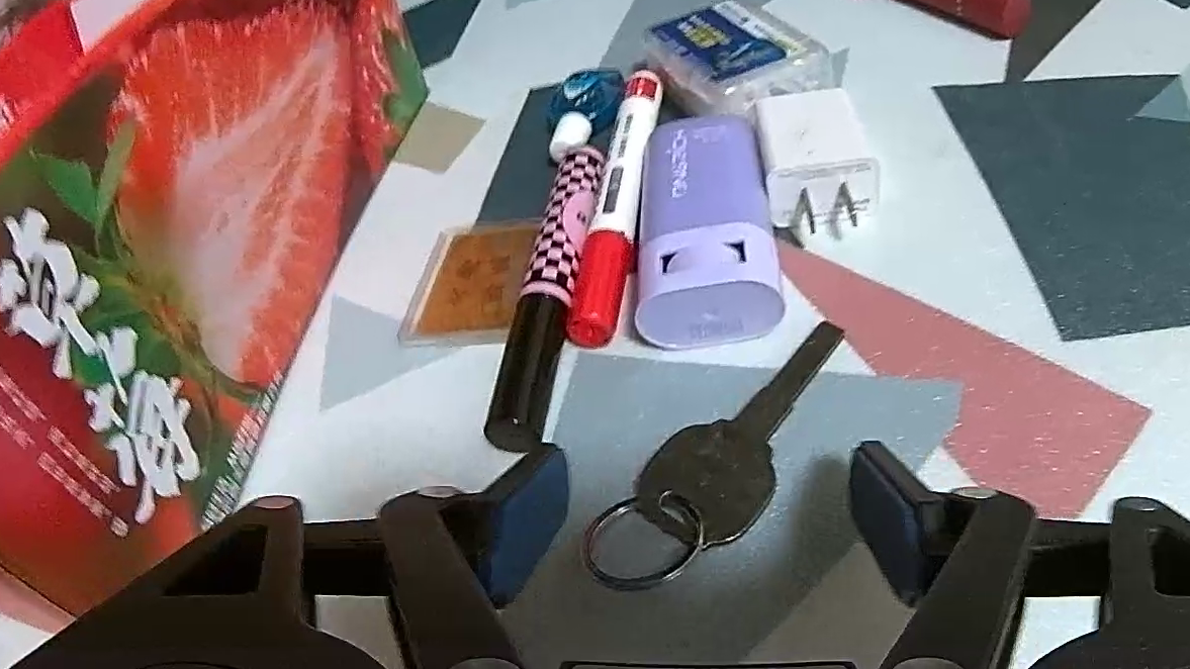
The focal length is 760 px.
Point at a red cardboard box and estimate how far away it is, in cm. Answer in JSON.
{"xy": [156, 172], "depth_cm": 17.6}
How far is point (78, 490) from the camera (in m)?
0.135
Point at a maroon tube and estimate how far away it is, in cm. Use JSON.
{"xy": [982, 3], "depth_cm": 32.4}
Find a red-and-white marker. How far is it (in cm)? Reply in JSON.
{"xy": [611, 235], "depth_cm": 24.1}
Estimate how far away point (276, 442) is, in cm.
21.7
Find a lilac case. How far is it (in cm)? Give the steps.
Pixel: (706, 263)
Endpoints: (641, 239), (769, 223)
Apparent size = sqrt((769 - 641)^2 + (239 - 223)^2) = 129 px
Real size: about 3.9 cm
Depth = focal length * real size / apparent size = 760 * 3.9 / 129 = 23.0 cm
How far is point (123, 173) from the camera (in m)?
0.162
